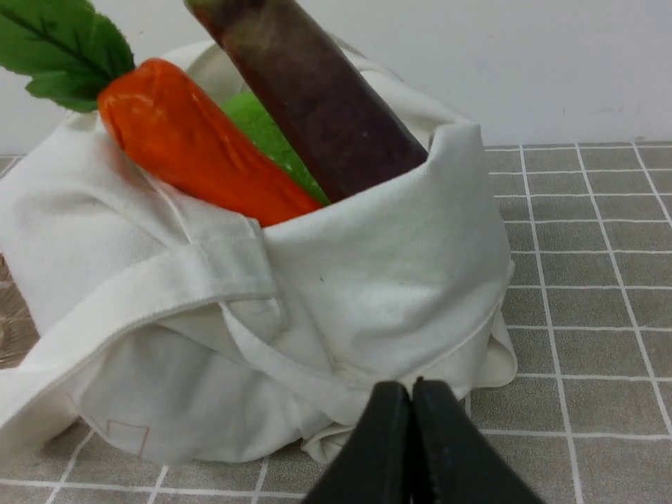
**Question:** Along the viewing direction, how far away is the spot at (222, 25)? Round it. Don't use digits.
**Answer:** Twenty-six centimetres.

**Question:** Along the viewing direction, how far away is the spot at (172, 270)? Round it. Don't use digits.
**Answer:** Twenty-three centimetres.

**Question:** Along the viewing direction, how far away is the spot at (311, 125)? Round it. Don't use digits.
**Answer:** Twenty-five centimetres.

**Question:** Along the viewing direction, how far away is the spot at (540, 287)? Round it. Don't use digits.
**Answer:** Forty-two centimetres.

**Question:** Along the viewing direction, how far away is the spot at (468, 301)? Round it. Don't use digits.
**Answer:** Twenty-eight centimetres.

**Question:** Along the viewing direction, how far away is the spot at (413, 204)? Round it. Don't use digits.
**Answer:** Twenty-four centimetres.

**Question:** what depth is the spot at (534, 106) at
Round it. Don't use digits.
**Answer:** Fifty-seven centimetres.

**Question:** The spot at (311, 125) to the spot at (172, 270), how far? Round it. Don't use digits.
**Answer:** Eight centimetres.

